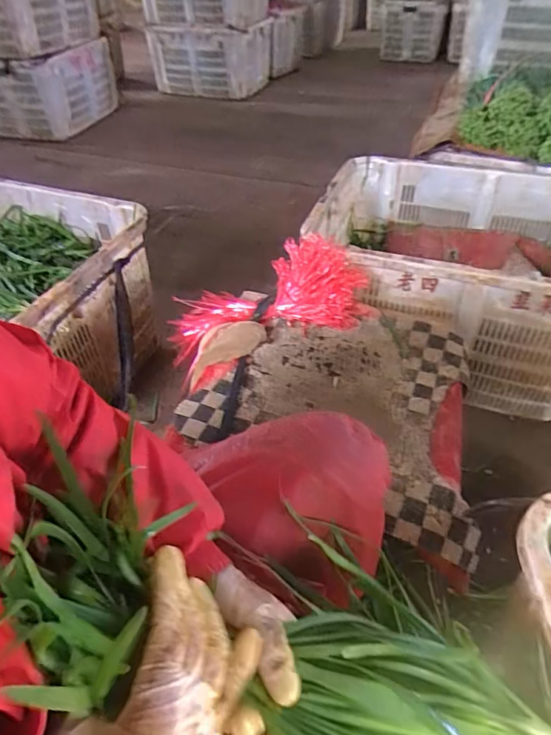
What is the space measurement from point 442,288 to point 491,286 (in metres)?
0.082

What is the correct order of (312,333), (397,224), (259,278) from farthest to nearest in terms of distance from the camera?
(259,278) → (397,224) → (312,333)

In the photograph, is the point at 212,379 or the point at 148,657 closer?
the point at 148,657

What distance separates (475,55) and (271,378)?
48.34 inches

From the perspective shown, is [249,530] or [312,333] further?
[312,333]

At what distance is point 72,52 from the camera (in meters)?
2.316

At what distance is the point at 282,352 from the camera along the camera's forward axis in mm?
811

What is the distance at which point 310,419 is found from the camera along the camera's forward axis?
0.490 metres

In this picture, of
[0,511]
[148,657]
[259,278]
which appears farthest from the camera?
[259,278]

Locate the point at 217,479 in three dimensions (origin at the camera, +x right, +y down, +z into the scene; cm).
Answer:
(-5.4, 10.4, 45.3)

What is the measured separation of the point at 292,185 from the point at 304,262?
130.1 cm

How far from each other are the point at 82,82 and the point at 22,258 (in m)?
1.807

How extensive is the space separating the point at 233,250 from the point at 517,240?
82.4 centimetres

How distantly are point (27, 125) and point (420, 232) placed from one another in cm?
207.3

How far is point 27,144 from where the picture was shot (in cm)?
236.9

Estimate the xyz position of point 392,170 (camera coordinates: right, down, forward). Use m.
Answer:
(0.291, -0.488, 1.211)

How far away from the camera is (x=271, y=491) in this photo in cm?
44.0

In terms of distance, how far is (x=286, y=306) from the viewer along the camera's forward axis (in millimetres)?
865

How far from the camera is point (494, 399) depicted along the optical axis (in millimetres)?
1018

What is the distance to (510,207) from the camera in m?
1.182

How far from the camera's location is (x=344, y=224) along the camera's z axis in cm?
119.0

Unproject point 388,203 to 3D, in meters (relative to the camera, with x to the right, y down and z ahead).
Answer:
(0.296, -0.430, 1.280)

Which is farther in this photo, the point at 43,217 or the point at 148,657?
the point at 43,217
